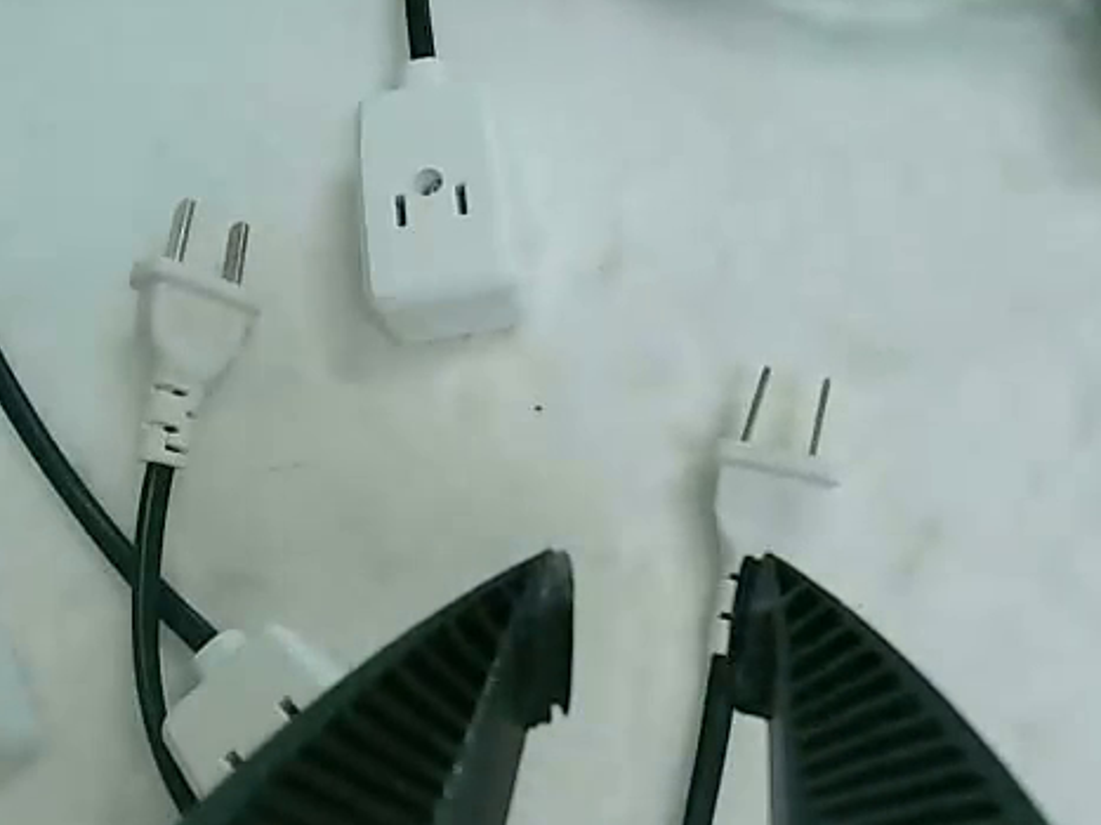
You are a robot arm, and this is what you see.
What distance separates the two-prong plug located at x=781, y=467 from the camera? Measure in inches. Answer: I'd say 7.9 inches.
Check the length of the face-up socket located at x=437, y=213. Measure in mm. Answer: 53 millimeters or so.
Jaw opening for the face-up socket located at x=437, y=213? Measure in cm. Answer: 2.7 centimeters wide.
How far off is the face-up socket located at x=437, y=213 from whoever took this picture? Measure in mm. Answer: 206 millimeters from the camera.
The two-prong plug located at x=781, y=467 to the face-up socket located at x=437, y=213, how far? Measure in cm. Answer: About 8.2 centimeters, straight-line.
